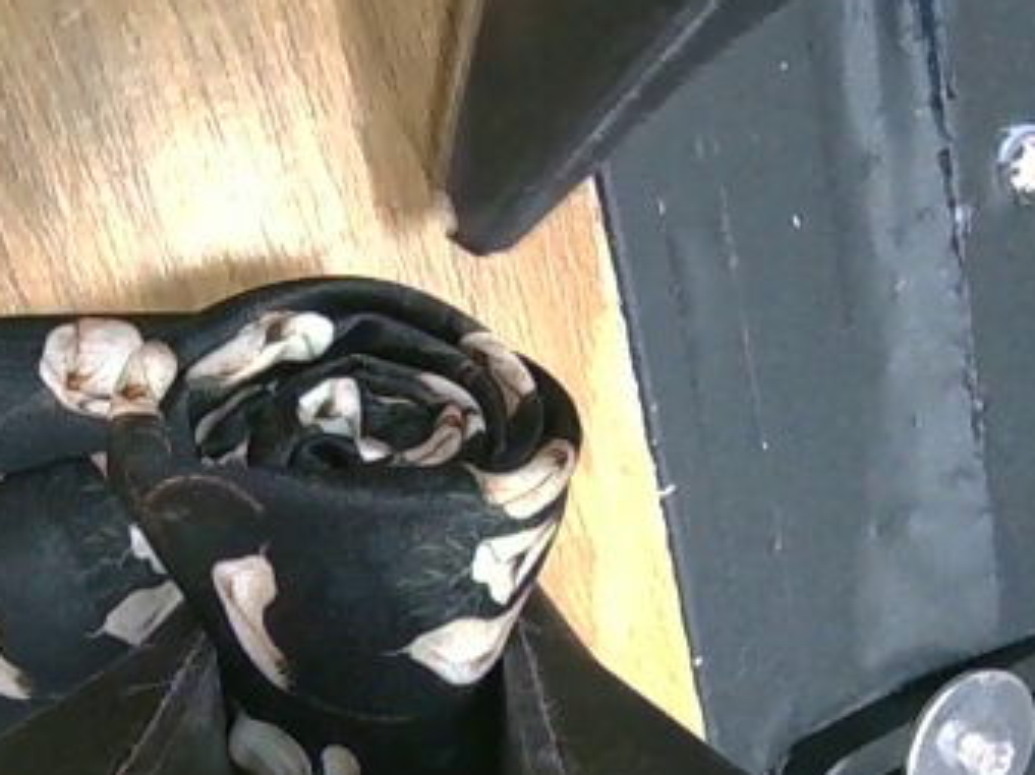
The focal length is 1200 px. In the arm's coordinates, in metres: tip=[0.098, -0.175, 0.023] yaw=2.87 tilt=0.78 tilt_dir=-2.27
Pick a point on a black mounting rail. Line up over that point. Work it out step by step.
Black mounting rail: at (850, 306)
Going straight down, the gripper lands at: (378, 592)
Gap right in the image: about 0.084 m
Gap up in the image: about 0.032 m
Image right, in the arm's axes = (cos(yaw), sin(yaw)) = (cos(2.87), sin(2.87)) = (-0.963, 0.268)
Image up, in the arm's axes = (-sin(yaw), cos(yaw)) = (-0.268, -0.963)
Move = gap right * image right + gap up * image up = 0.084 * (-0.963, 0.268) + 0.032 * (-0.268, -0.963) = (-0.089, -0.008) m
Goal = tip + move = (0.098, -0.175) + (-0.089, -0.008) = (0.009, -0.183) m
Distance to move = sqrt((-0.089)^2 + (-0.008)^2) = 0.089 m
Lined up before the move (within 0.02 m)? 0.089 >= 0.02, so no
